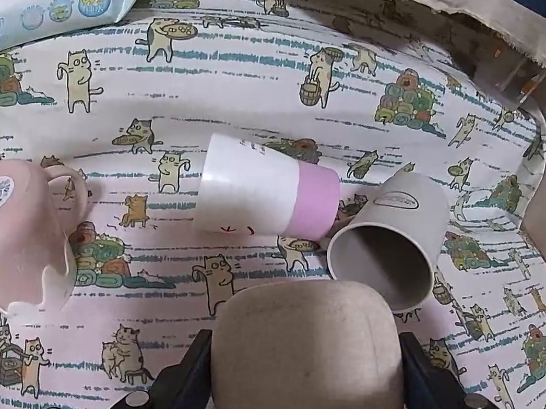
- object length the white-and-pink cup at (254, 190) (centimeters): 10.5
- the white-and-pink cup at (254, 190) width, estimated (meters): 0.066
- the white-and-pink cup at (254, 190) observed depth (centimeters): 22.4
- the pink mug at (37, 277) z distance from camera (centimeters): 14.9
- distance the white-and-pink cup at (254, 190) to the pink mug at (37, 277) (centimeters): 16.3
